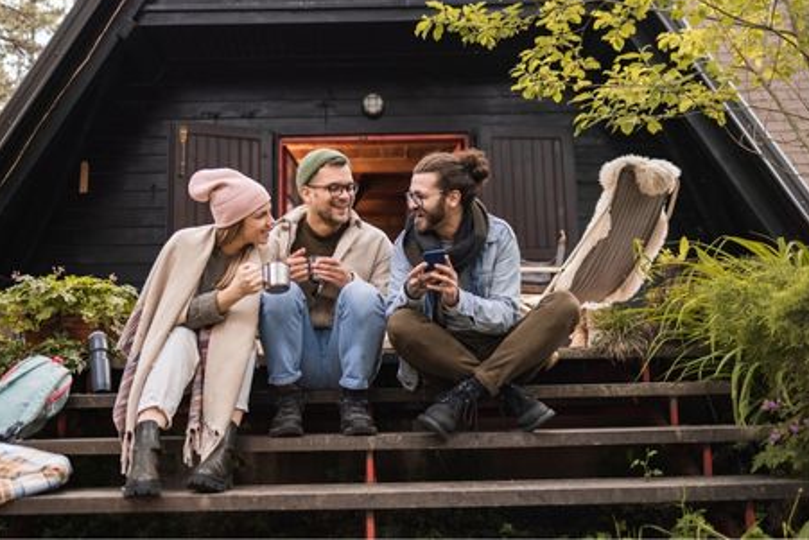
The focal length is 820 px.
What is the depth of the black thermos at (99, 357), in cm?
367.6
